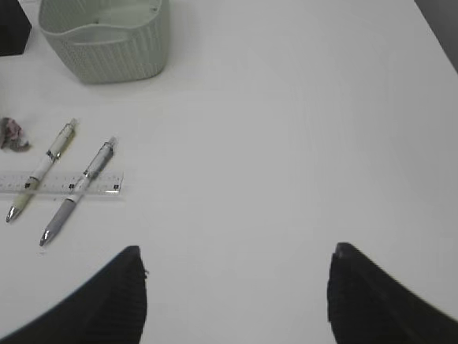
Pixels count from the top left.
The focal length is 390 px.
how far is the ruler at pixel x=57, y=185 away from the gripper tips
Measure in centimetres.
=> Around 37.2 centimetres.
Compute the x-y correction (end-effector frame, no approach) needed to point the gripper at the basket at pixel x=107, y=35. Measure in centimetres.
=> 14.5 centimetres left, 3.1 centimetres up.
53 centimetres forward along the gripper axis — would that still leave it short of the basket at pixel x=107, y=35?
=> No.
